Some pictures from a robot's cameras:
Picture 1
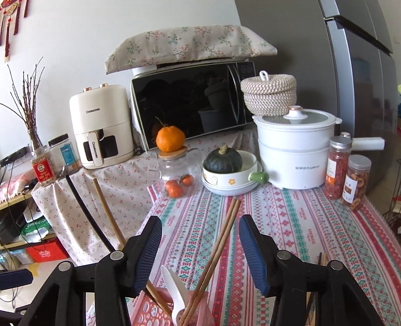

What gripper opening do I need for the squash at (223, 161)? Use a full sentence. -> The real width of the squash at (223, 161) is roughly 10.0 cm.
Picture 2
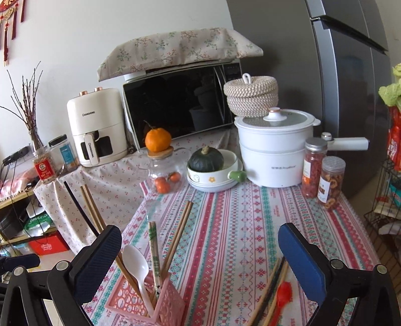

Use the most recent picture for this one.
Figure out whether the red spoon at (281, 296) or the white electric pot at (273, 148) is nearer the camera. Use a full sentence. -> Depth-wise, of the white electric pot at (273, 148) and the red spoon at (281, 296), the nearer is the red spoon.
